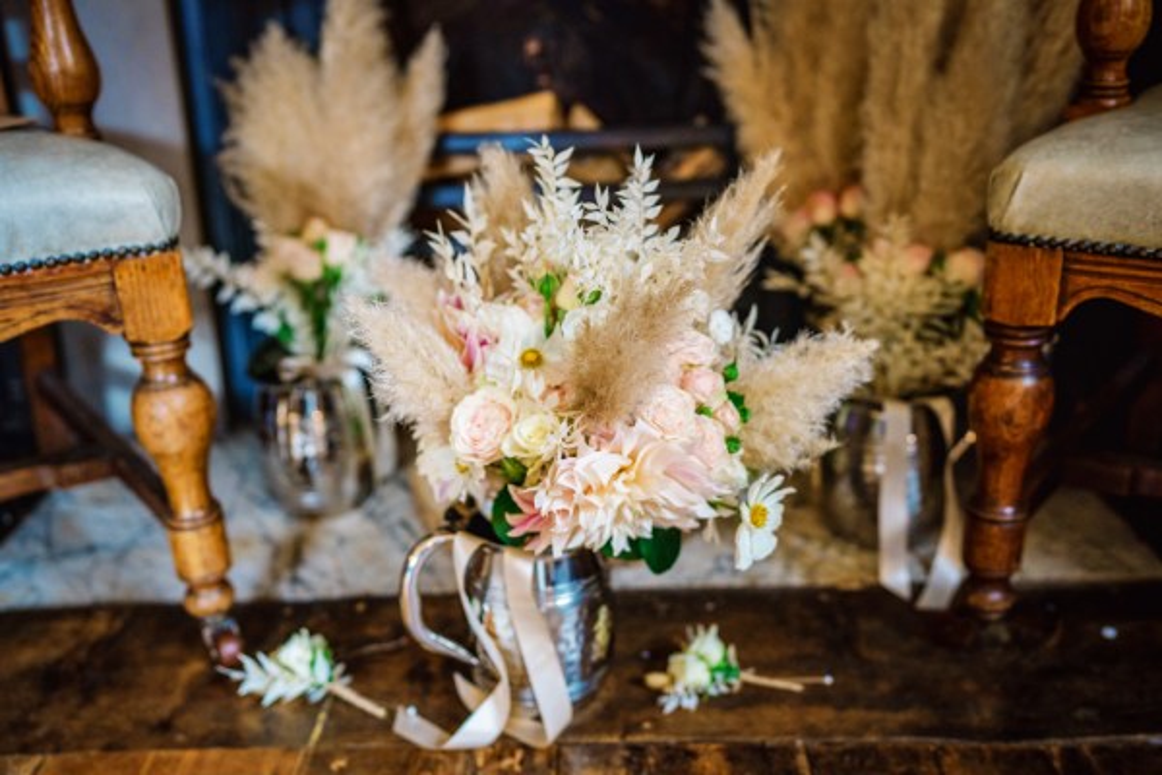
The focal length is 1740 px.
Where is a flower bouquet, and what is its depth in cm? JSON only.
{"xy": [597, 374], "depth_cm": 99.0}
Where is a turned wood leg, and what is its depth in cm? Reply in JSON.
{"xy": [181, 438], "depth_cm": 117.8}
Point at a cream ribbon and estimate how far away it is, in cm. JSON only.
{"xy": [500, 694], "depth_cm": 112.9}
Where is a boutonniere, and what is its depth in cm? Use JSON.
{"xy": [713, 673], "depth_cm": 118.3}
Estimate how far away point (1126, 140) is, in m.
1.08
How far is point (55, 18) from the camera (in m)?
1.23
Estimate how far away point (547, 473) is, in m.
1.02
